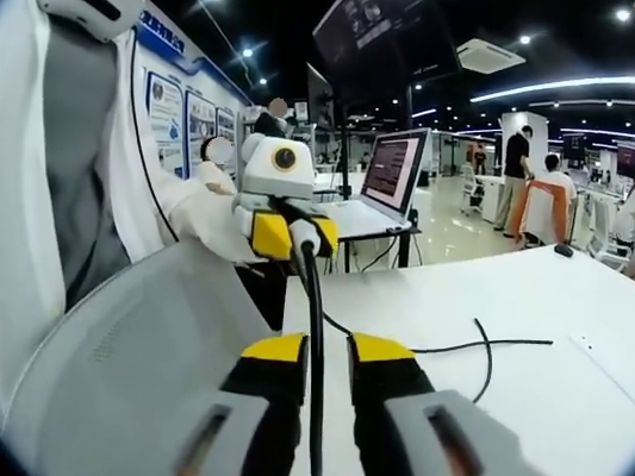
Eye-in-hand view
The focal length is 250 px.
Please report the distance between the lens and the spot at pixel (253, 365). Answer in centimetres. approximately 8.3cm
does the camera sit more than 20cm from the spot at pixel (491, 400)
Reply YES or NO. YES
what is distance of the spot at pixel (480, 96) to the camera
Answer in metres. approximately 3.690m
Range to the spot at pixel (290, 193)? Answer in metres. approximately 0.255m
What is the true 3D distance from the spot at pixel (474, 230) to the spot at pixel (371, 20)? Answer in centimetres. approximately 351.6cm
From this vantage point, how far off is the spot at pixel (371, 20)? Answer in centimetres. approximately 46.6cm
